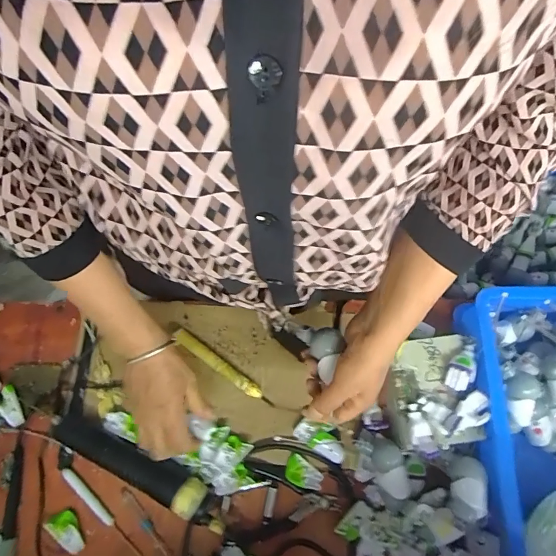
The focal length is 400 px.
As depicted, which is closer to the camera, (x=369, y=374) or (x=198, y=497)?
(x=369, y=374)

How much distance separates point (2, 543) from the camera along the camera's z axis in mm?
431

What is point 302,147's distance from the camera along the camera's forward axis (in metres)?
0.15

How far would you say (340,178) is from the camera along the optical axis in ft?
0.51

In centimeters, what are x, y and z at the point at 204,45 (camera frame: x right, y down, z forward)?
(-2.3, -7.2, 12.3)

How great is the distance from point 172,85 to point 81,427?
471mm

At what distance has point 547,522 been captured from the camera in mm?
414

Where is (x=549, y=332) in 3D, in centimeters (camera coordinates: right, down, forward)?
(34.3, 6.8, 50.1)

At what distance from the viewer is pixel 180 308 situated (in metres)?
0.53

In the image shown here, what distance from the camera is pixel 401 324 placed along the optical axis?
0.36 meters

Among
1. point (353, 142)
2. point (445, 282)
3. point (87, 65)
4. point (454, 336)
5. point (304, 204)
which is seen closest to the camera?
point (87, 65)

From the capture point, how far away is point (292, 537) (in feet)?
1.50

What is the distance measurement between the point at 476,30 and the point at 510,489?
17.78 inches

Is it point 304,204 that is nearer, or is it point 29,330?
point 304,204

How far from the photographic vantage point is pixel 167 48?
12.0 centimetres

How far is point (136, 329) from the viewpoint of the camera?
385 millimetres

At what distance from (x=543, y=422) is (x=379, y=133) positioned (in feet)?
1.62

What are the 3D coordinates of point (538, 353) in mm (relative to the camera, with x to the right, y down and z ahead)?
(327, 95, 499)

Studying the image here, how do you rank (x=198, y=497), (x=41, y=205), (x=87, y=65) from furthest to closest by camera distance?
(x=198, y=497)
(x=41, y=205)
(x=87, y=65)

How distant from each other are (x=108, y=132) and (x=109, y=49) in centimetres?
3.1

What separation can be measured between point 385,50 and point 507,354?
1.540 ft

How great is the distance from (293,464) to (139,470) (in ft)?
0.60

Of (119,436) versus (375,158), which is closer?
(375,158)
